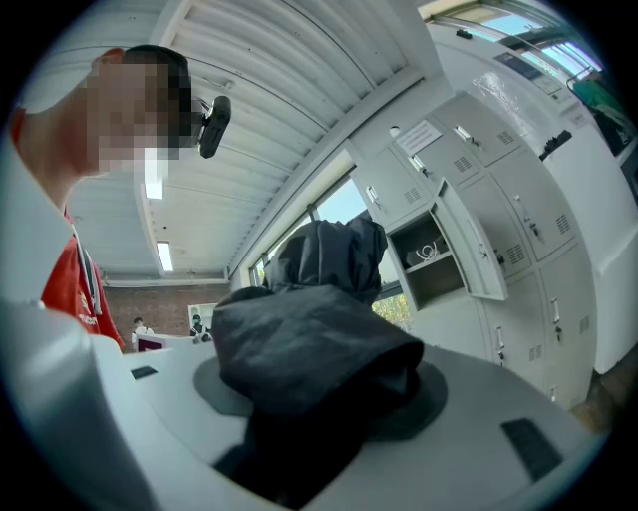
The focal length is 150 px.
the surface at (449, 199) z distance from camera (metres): 0.41
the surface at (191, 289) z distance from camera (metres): 3.17
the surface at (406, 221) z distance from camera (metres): 0.66
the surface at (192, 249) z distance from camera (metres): 2.62
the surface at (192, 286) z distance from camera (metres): 3.21
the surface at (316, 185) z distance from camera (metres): 1.83
